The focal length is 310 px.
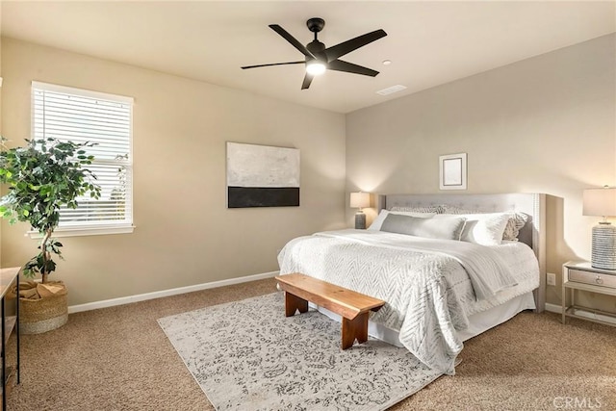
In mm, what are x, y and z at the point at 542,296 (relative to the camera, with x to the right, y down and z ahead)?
(2469, 963, 3248)

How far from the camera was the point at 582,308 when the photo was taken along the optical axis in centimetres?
304

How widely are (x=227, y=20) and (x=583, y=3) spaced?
2.92 m

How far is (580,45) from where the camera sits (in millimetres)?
3096

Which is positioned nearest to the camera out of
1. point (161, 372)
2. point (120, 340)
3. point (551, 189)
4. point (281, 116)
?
point (161, 372)

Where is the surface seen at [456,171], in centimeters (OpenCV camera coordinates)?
(199, -45, 412)

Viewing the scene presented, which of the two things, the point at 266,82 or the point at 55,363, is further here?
the point at 266,82

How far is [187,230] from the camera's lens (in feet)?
13.2

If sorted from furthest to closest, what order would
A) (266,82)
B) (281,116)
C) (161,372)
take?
(281,116) > (266,82) > (161,372)

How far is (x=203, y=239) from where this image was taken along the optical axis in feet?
13.6

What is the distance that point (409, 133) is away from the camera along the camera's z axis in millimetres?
4688

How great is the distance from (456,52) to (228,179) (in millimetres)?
3163

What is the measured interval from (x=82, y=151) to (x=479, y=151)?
4397 millimetres

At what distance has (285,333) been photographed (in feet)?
8.94

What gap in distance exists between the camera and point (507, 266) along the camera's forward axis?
2811 mm

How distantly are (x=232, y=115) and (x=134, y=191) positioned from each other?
5.45 feet

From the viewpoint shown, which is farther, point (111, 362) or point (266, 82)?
point (266, 82)

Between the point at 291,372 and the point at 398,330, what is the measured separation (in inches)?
33.5

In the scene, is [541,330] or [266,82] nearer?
[541,330]

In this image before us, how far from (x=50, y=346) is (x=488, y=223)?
4156 millimetres

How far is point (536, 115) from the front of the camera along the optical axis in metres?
3.39

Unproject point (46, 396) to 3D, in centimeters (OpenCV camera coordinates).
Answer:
(-160, 117, 189)

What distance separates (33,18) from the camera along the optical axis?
2672mm
